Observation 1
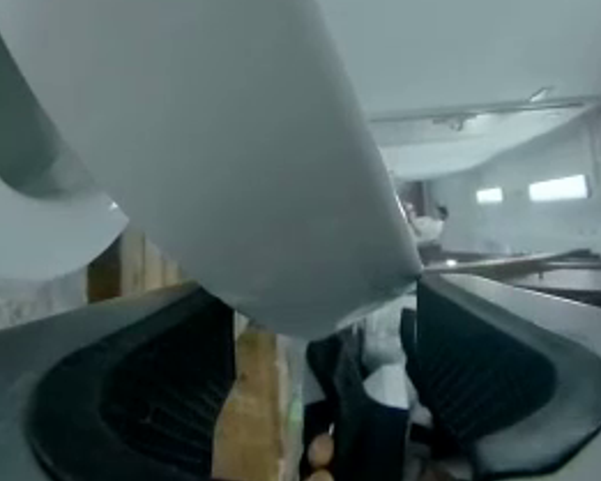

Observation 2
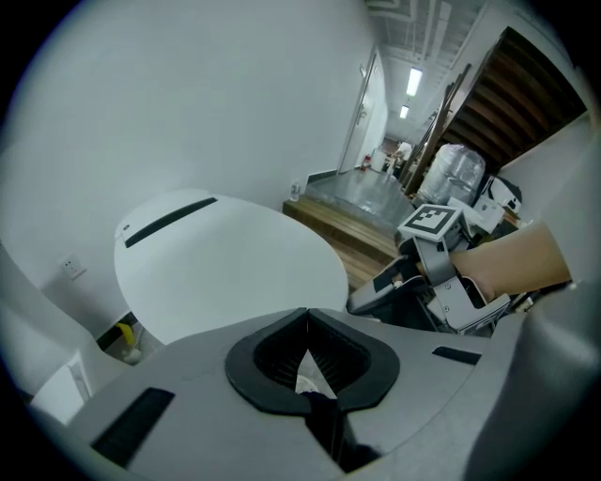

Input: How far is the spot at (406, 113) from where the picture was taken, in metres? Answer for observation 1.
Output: Roughly 2.11 metres
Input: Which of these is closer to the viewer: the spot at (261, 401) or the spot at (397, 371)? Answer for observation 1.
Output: The spot at (261, 401)
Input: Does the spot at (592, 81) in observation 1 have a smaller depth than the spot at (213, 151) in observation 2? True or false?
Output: False
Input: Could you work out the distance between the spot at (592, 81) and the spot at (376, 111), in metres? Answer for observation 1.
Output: Roughly 1.38 metres
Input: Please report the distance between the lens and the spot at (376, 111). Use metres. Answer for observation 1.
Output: Roughly 2.08 metres
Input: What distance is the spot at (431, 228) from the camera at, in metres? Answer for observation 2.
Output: Roughly 0.13 metres
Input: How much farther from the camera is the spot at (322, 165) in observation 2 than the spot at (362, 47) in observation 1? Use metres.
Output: 0.29 metres
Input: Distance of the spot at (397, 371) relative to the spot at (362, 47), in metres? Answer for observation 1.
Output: Roughly 1.58 metres
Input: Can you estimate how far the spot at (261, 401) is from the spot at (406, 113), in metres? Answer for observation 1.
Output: Roughly 1.82 metres
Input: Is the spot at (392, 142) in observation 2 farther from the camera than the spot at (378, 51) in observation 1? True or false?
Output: True
